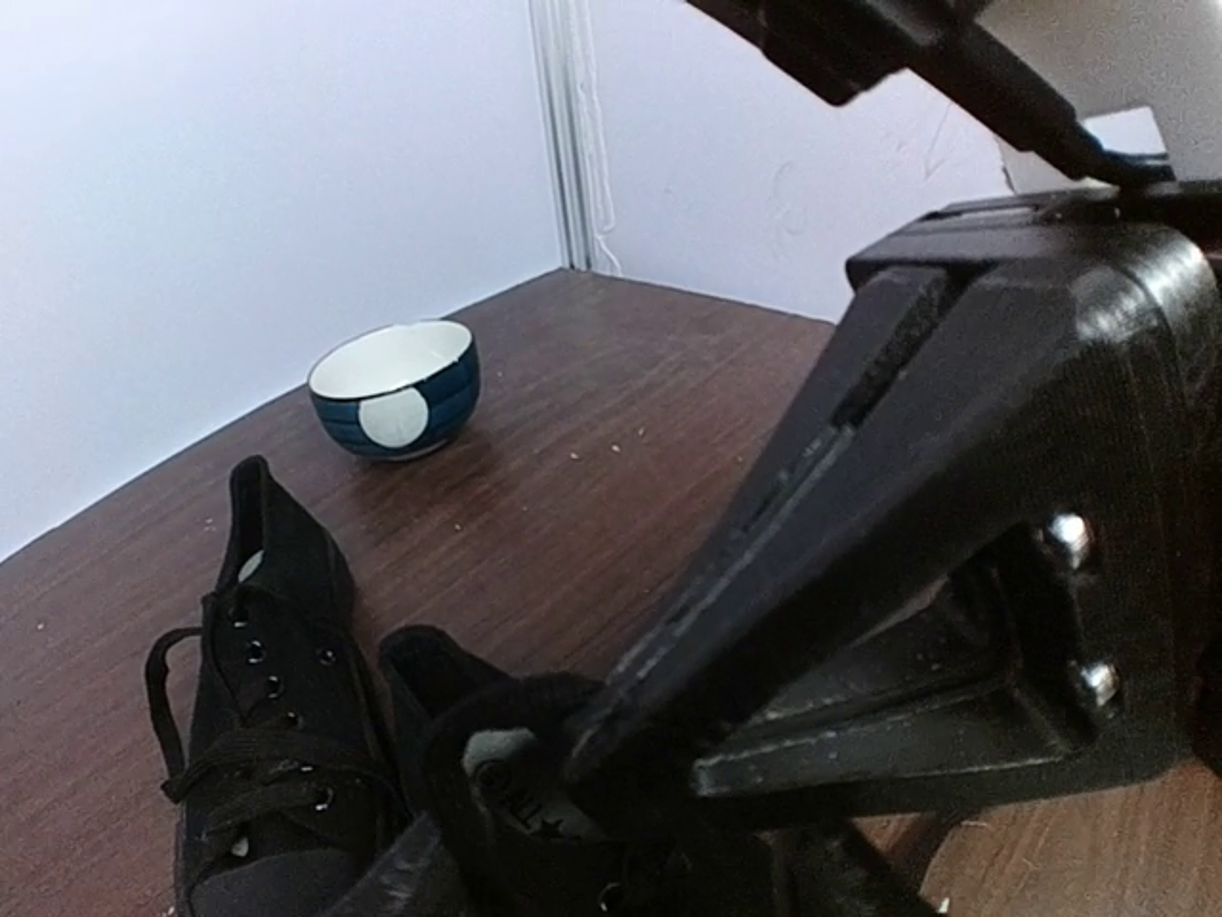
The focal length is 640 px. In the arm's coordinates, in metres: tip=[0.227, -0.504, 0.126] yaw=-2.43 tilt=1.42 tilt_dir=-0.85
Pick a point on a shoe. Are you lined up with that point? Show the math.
Shoe: pixel (287, 788)
Going straight down, the gripper lands at: (635, 811)
Offset right in the picture ~ -0.110 m
Offset up in the picture ~ 0.034 m
Picture right, in the arm's axes = (cos(yaw), sin(yaw)) = (cos(-2.43), sin(-2.43)) = (-0.757, -0.653)
Picture up, in the arm's axes = (-sin(yaw), cos(yaw)) = (0.653, -0.757)
Move = offset right * picture right + offset up * picture up = -0.110 * (-0.757, -0.653) + 0.034 * (0.653, -0.757) = (0.105, 0.046) m
Goal = tip + move = (0.227, -0.504) + (0.105, 0.046) = (0.332, -0.458) m
Distance to move = sqrt(0.105**2 + 0.046**2) = 0.115 m
Lined up (within 0.02 m)? 0.115 >= 0.02, so no
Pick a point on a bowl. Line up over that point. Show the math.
Bowl: pixel (396, 390)
Going straight down, the gripper lands at: (635, 811)
Offset right in the picture ~ -0.138 m
Offset up in the picture ~ 0.264 m
Picture right, in the arm's axes = (cos(yaw), sin(yaw)) = (cos(-2.43), sin(-2.43)) = (-0.757, -0.653)
Picture up, in the arm's axes = (-sin(yaw), cos(yaw)) = (0.653, -0.757)
Move = offset right * picture right + offset up * picture up = -0.138 * (-0.757, -0.653) + 0.264 * (0.653, -0.757) = (0.277, -0.110) m
Goal = tip + move = (0.227, -0.504) + (0.277, -0.110) = (0.504, -0.614) m
Distance to move = sqrt(0.277**2 + (-0.110)**2) = 0.298 m
Lined up before the move (within 0.02 m)? 0.298 >= 0.02, so no
